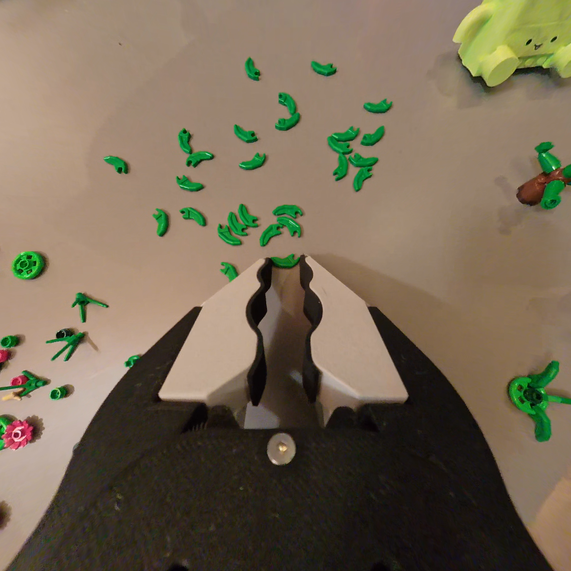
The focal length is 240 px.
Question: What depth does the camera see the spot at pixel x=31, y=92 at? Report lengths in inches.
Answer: 7.2 in

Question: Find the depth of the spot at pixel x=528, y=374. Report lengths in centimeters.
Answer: 13.9 cm

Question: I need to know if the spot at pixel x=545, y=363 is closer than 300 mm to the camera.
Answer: Yes

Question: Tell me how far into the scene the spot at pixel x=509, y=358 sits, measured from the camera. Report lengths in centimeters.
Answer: 14.1 cm

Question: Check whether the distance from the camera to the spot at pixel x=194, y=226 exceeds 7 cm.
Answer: Yes

